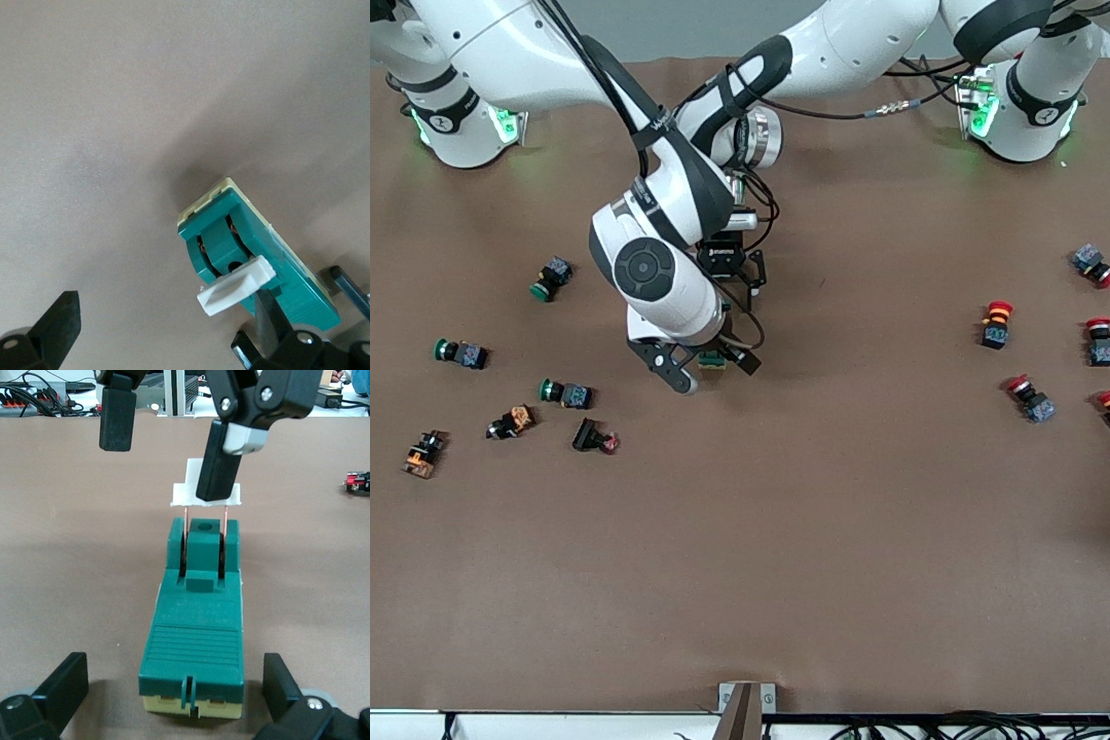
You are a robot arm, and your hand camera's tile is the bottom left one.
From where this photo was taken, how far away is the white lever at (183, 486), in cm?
That's 18.1 centimetres.
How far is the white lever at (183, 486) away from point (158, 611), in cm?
My estimate is 7.9 centimetres.
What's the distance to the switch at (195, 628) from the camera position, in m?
Close to 0.137 metres.
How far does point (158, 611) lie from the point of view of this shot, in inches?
Depth: 5.8 inches.
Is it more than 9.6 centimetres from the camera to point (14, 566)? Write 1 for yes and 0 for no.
1
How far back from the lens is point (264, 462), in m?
0.410 metres.
